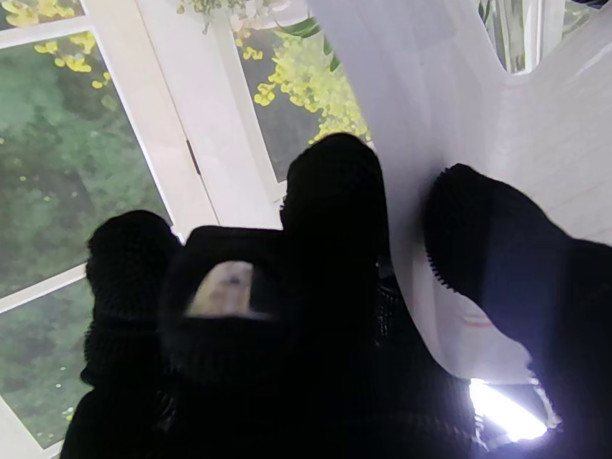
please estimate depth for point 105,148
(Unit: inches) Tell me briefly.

Looking through the camera, point 105,148 is about 14.9 inches away.

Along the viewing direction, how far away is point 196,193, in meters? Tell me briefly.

The distance between the lens and point 196,193 is 0.441 meters.

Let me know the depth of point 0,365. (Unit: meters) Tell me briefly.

From the viewpoint of this photo, point 0,365 is 0.369 meters away.

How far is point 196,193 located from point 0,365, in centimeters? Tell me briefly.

The estimated distance from point 0,365 to point 196,193 is 25.4 centimeters.

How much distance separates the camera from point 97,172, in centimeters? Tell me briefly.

From the lens, point 97,172 is about 37.9 centimeters away.

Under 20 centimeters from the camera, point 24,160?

no

